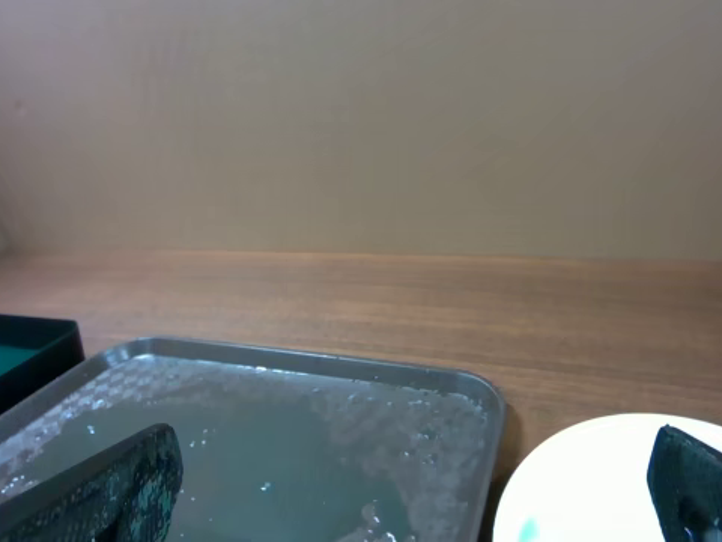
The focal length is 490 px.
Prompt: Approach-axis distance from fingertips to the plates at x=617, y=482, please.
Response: Approximately 139 mm

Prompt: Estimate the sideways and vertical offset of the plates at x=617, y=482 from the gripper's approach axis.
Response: Right 119 mm / down 164 mm

